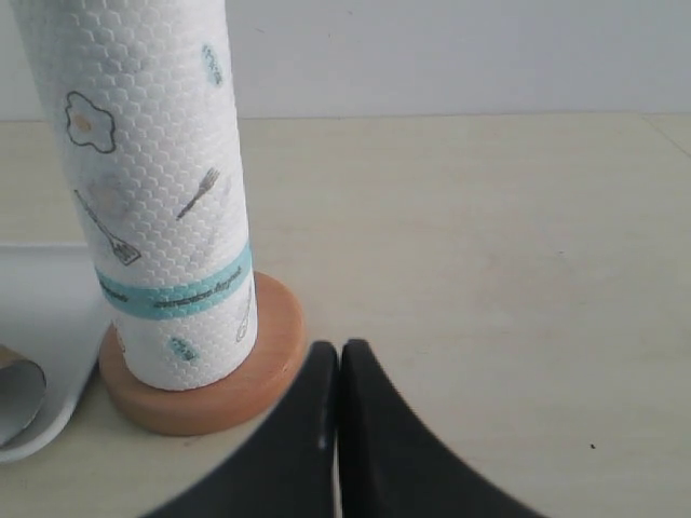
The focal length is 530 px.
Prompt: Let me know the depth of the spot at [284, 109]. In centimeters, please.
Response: 65.5 centimeters.

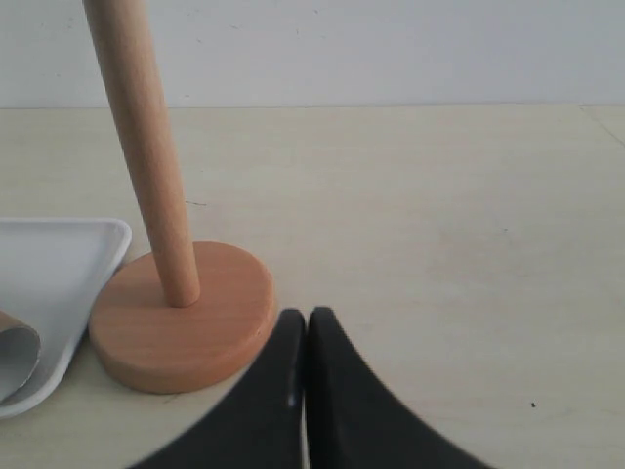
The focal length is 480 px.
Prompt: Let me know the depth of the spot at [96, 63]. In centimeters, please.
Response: 63.1 centimeters.

